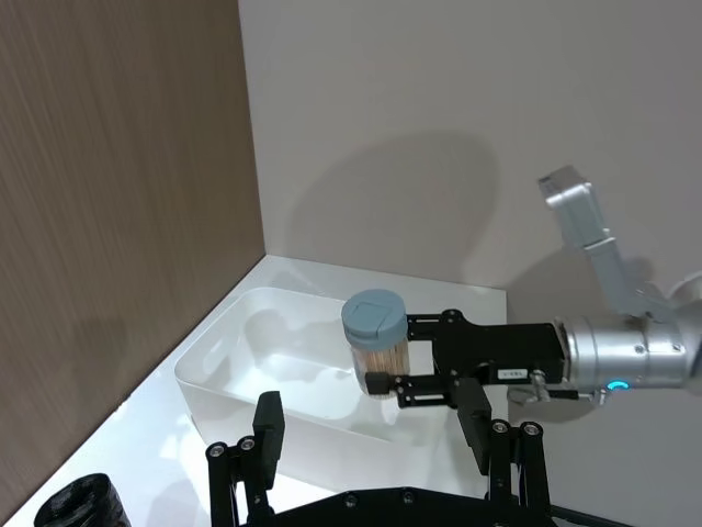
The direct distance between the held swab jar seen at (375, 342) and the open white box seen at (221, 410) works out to 22.4 cm.
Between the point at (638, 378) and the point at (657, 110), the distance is 48.4 cm.
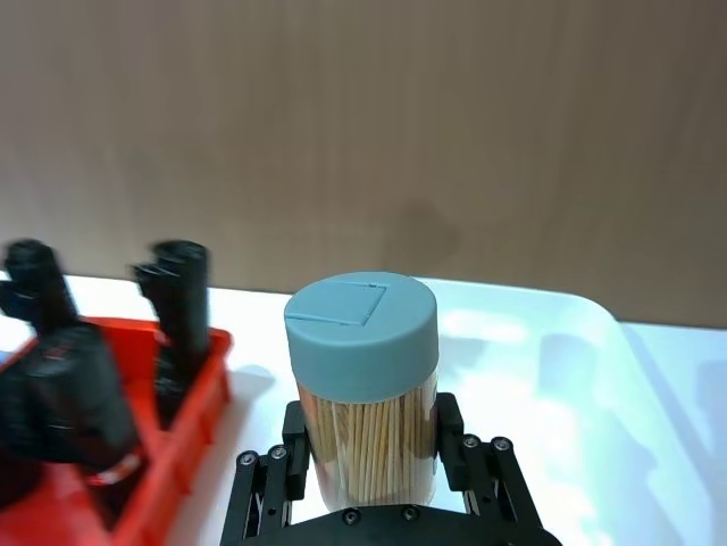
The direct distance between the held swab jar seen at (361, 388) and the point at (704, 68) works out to 47.1 cm.
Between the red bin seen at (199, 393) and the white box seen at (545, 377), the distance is 31.5 cm.
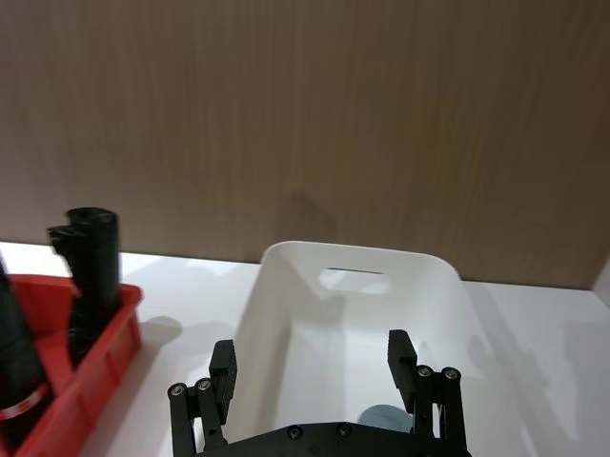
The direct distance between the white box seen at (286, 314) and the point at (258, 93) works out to 26.8 cm.
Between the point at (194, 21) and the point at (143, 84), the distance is 10.0 cm.
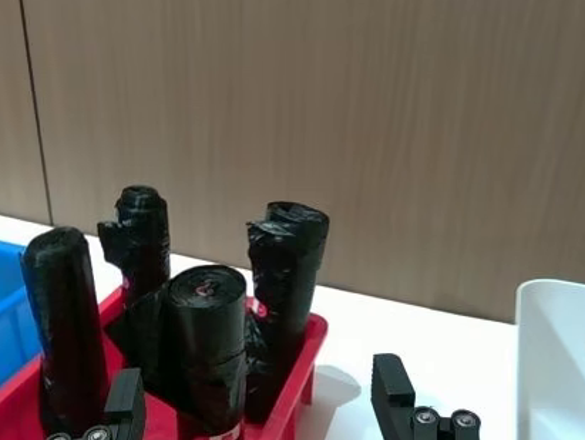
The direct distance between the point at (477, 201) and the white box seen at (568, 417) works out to 19.7 cm.
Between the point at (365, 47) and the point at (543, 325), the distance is 27.9 cm.
